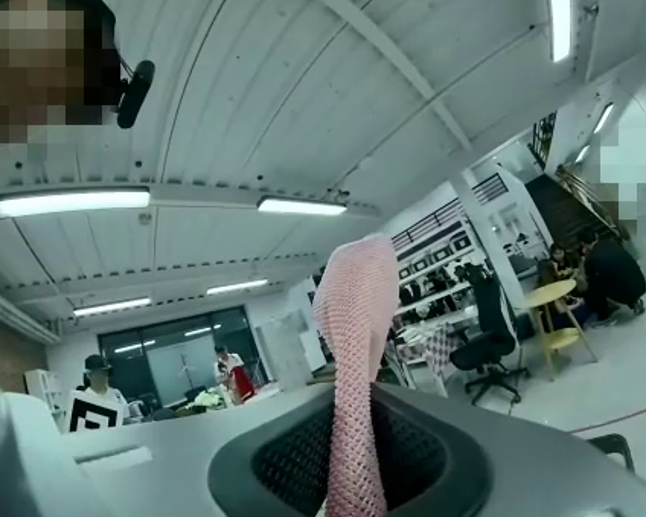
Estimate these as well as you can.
**Question:** The surface at (157, 252) vs the surface at (162, 333): is the first one nearer the camera? Write 1 for yes and 0 for no.
**Answer:** 1

**Question:** Which one is farther, camera-wise: the surface at (477, 156) or the surface at (250, 77)?
**Answer:** surface at (477, 156)

**Question:** Identify whichever of the surface at (380, 206) and the surface at (433, 388) lies farther from the camera.
**Answer:** surface at (380, 206)

